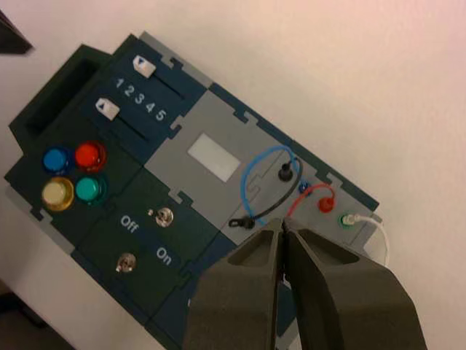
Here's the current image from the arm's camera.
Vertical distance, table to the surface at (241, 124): 87mm
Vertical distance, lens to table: 373mm
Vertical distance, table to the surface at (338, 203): 88mm
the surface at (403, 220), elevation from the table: 0mm
